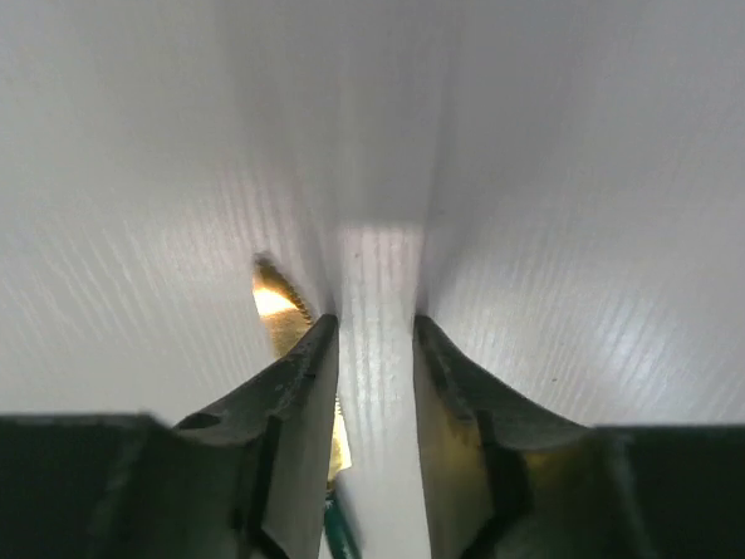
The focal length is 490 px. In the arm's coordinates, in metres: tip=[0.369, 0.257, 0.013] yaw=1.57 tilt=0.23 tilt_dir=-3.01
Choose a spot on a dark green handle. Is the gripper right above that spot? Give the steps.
Dark green handle: at (341, 540)
Going straight down, the gripper lands at: (373, 322)
Offset right in the picture ≈ -0.015 m
Offset up in the picture ≈ -0.131 m
Picture right, in the arm's axes = (cos(yaw), sin(yaw)) = (cos(1.57), sin(1.57)) = (0.001, 1.000)
Picture up, in the arm's axes = (-sin(yaw), cos(yaw)) = (-1.000, 0.001)
Move = offset right × picture right + offset up × picture up = -0.015 × (0.001, 1.000) + (-0.131) × (-1.000, 0.001) = (0.131, -0.015) m
New position = tip + move = (0.369, 0.257) + (0.131, -0.015) = (0.500, 0.242) m
Length of the move = √(0.131² + (-0.015)²) = 0.132 m
Lined up (within 0.02 m)? 0.132 ≥ 0.02, so no
